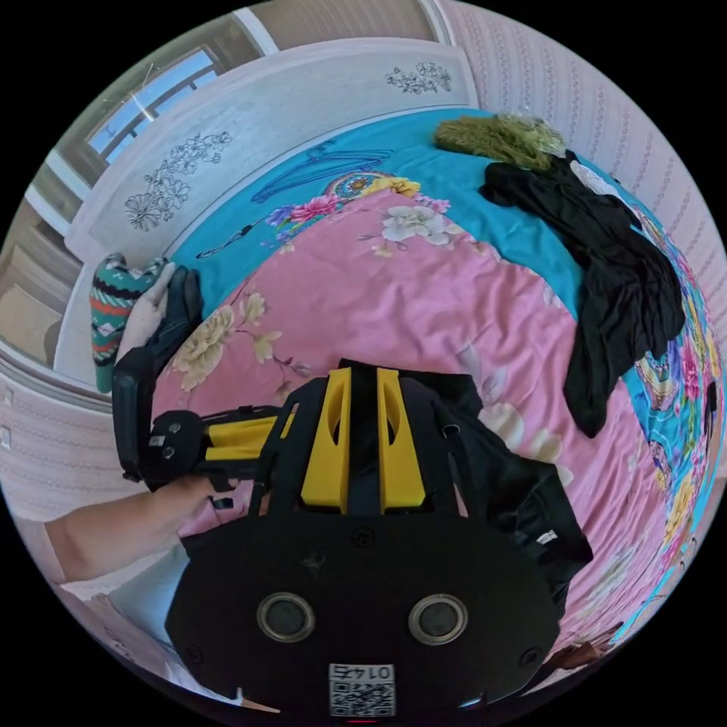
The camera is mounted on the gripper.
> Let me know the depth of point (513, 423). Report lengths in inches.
About 9.0in.
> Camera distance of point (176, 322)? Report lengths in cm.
Close to 38.2cm.
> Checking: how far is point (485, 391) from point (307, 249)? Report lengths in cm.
Somewhere around 41.0cm.
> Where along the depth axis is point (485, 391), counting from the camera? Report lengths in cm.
Maybe 24.7cm.
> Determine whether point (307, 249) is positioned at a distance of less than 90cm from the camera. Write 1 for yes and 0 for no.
1
